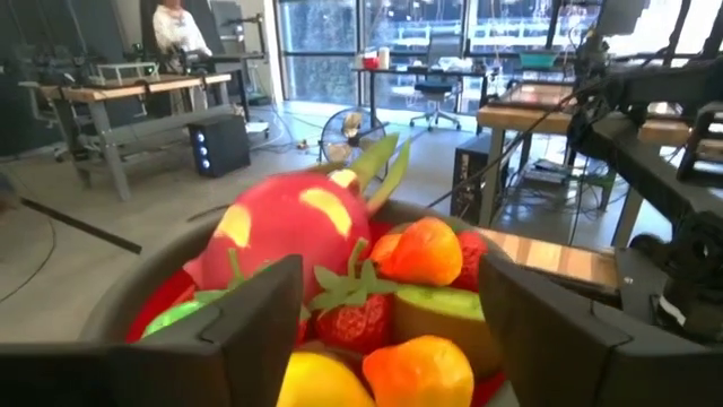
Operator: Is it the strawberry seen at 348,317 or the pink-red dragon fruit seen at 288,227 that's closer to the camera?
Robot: The strawberry is in front.
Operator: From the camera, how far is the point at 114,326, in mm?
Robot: 158mm.
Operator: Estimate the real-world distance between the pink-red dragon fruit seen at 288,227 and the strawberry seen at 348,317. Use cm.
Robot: Approximately 4.9cm.
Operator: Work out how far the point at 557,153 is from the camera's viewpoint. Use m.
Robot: 2.751m, roughly.
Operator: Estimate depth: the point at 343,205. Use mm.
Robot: 183mm, roughly.
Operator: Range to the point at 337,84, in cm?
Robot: The point at 337,84 sits about 493.0cm away.
